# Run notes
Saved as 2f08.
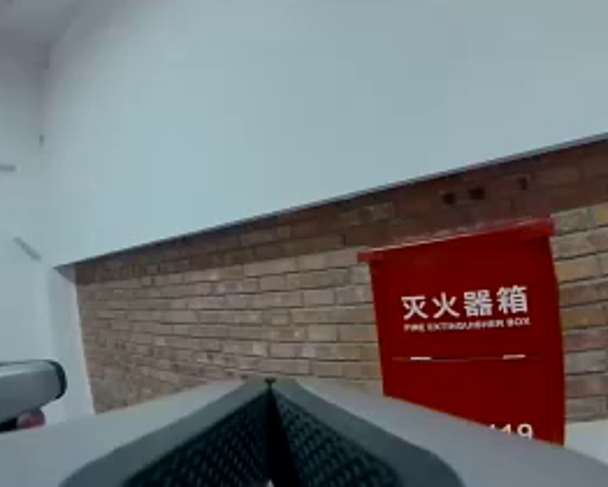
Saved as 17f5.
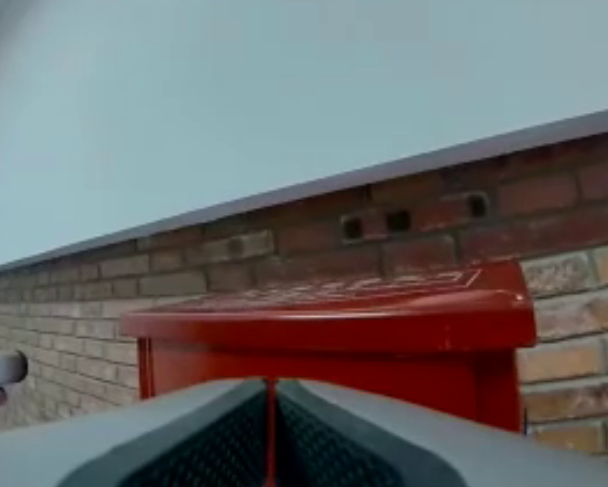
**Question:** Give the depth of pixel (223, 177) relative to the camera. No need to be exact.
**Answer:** By my estimate, pixel (223, 177) is 0.54 metres from the camera.

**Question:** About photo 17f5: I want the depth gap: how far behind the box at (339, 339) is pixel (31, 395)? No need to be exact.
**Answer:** Pixel (31, 395) sits deeper in the scene than the box at (339, 339), by 1.01 metres.

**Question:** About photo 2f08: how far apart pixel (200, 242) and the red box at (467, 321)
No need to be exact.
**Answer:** distance from pixel (200, 242) to the red box at (467, 321) is roughly 1.14 metres

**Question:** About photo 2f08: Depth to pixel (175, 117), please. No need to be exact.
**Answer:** The distance from the camera to pixel (175, 117) is 1.30 metres.

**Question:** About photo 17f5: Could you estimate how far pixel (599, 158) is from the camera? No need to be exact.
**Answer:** Pixel (599, 158) lies at roughly 0.41 metres from the camera.

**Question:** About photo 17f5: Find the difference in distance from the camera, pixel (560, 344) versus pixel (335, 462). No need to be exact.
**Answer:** How much farther pixel (560, 344) is than pixel (335, 462) from the camera: 0.36 metres.

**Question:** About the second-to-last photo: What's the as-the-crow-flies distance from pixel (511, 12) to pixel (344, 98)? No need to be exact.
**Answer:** Pixel (344, 98) lies at a distance from pixel (511, 12) of about 0.48 metres.

